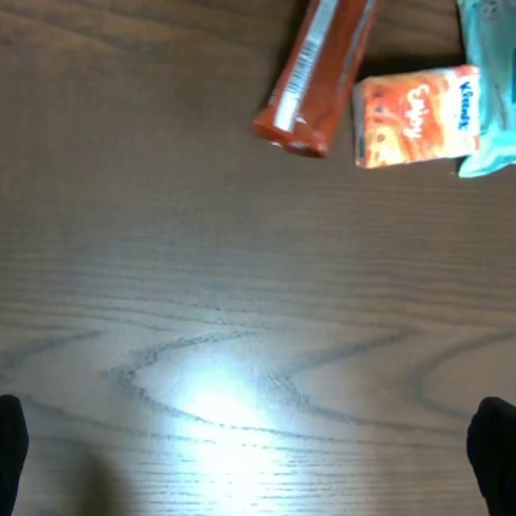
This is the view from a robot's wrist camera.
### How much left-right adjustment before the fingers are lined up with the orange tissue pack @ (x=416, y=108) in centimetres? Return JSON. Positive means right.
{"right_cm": 10.2}

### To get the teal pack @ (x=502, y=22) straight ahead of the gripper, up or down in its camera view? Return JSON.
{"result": "up"}

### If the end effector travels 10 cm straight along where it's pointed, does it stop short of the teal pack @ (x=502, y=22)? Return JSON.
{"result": true}

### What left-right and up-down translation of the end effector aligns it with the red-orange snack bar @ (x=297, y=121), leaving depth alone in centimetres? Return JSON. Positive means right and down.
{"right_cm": 3.1, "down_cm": -2.3}

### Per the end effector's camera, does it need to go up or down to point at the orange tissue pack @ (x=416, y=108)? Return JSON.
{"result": "up"}

